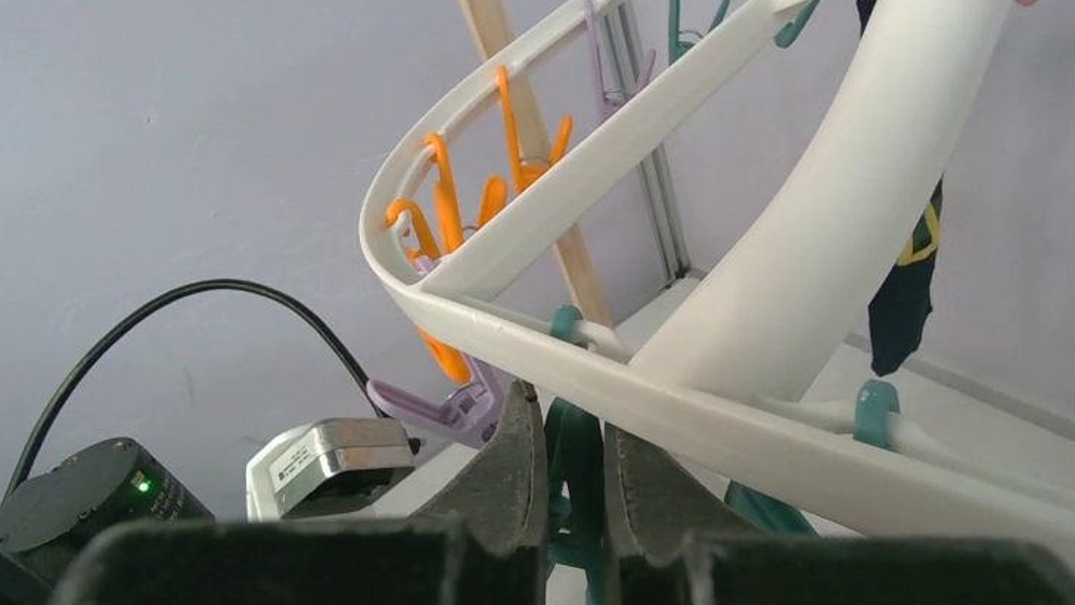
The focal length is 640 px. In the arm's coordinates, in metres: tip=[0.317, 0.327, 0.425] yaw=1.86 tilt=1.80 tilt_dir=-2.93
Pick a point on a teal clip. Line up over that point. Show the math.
Teal clip: pixel (571, 427)
Going straight down, the gripper lands at: (580, 395)
Gap right in the picture ≈ 0.003 m
Gap up in the picture ≈ -0.028 m
Picture right, in the arm's axes = (cos(yaw), sin(yaw)) = (cos(1.86), sin(1.86)) = (-0.285, 0.958)
Picture up, in the arm's axes = (-sin(yaw), cos(yaw)) = (-0.958, -0.285)
Move = gap right · picture right + gap up · picture up = 0.003 · (-0.285, 0.958) + (-0.028) · (-0.958, -0.285) = (0.026, 0.011) m
Target = tip + move = (0.317, 0.327) + (0.026, 0.011) = (0.343, 0.338) m
Distance to move = √(0.026² + 0.011²) = 0.028 m
Already lined up (within 0.02 m)? 0.028 ≥ 0.02, so no
